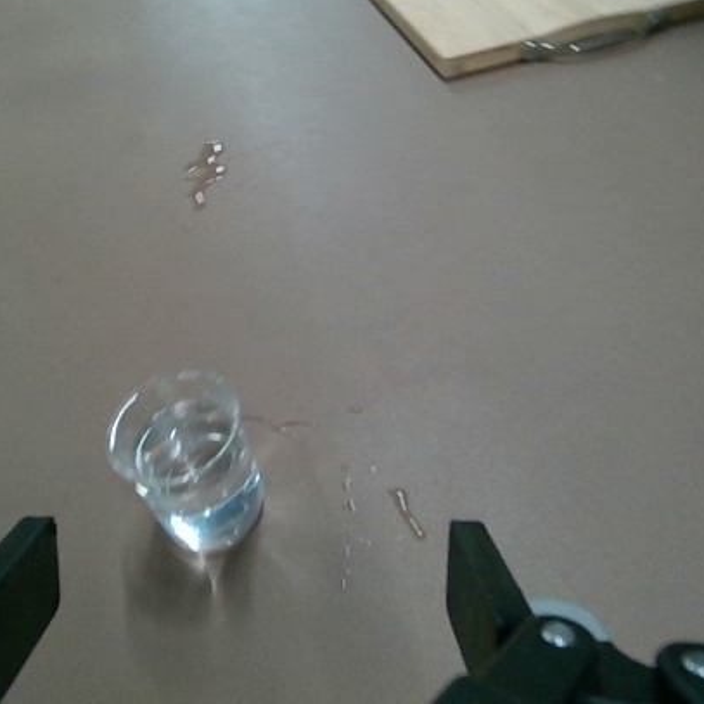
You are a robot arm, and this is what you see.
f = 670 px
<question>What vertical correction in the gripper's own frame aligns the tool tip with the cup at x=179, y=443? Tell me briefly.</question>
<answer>It's 0.020 m down.</answer>
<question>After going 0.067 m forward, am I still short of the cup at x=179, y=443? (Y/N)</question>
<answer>Y</answer>
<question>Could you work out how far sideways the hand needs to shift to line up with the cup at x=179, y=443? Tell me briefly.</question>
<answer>Best guess: 0.042 m left.</answer>
